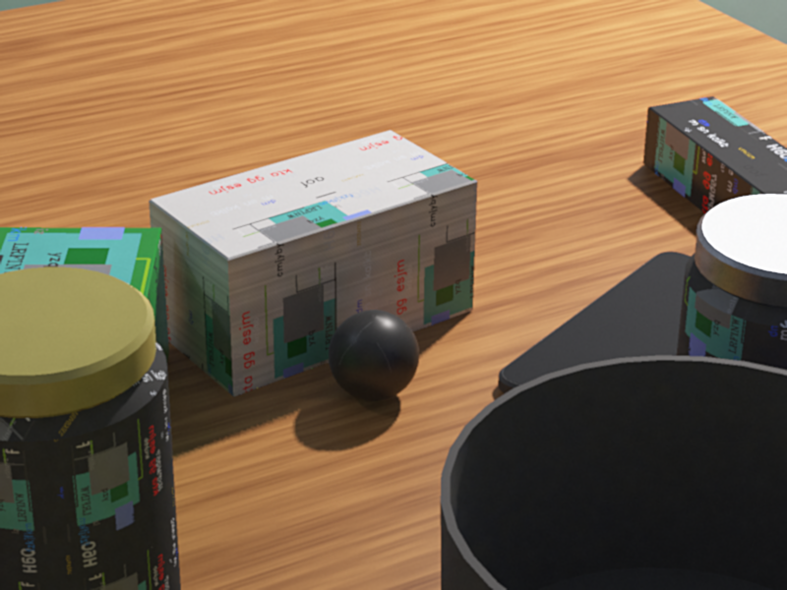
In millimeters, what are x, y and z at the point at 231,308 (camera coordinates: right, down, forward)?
(-69, 6, 765)

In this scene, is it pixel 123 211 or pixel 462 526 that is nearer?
pixel 462 526

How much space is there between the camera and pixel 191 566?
2.242 feet

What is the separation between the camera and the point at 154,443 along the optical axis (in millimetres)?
560

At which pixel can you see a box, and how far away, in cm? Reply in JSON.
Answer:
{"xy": [313, 255], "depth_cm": 78.0}

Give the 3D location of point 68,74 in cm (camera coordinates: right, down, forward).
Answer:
(-20.1, -13.7, 110.7)

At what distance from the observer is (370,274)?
80.6 centimetres

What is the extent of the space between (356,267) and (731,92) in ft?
1.259

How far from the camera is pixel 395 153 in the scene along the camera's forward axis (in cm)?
84.5

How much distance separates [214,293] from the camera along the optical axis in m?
0.772

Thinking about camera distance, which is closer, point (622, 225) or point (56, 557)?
point (56, 557)

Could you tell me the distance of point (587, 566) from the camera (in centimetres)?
67.4

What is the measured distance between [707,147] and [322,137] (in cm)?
22.6

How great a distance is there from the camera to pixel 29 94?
1.078m

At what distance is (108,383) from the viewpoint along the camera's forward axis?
0.536 meters

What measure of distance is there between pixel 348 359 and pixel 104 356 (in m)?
0.239

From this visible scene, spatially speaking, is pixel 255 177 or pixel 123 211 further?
pixel 123 211

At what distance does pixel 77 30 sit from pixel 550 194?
376mm
